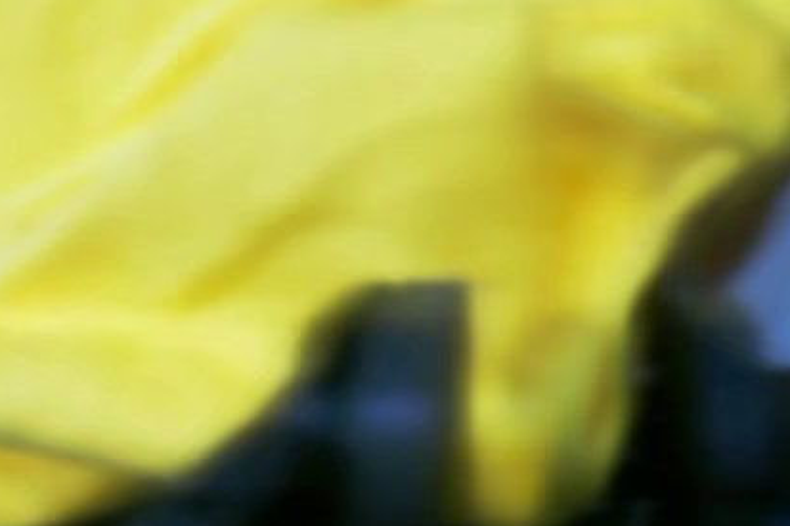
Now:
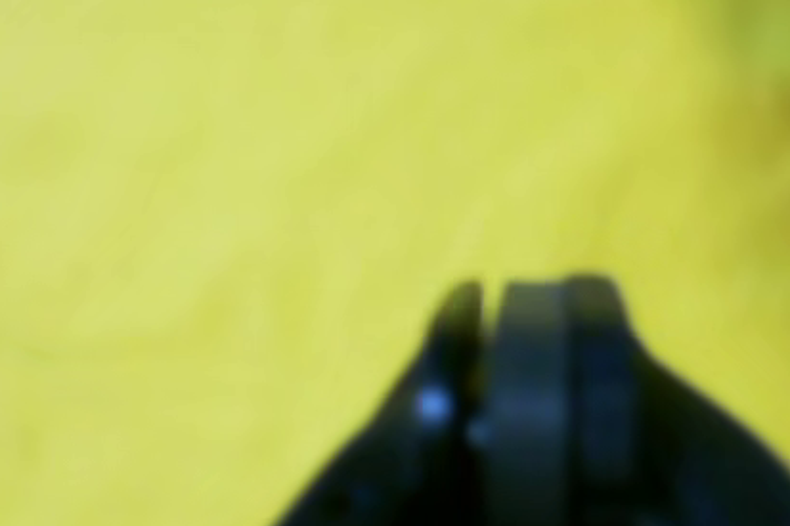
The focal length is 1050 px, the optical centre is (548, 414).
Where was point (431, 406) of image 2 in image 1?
on the gripper
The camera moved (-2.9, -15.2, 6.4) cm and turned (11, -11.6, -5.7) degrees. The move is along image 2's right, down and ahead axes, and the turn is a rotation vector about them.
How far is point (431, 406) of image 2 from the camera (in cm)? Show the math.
Same point in image 1: it moves with the camera, so can't triangulate
Depth ≈ 9.3 cm
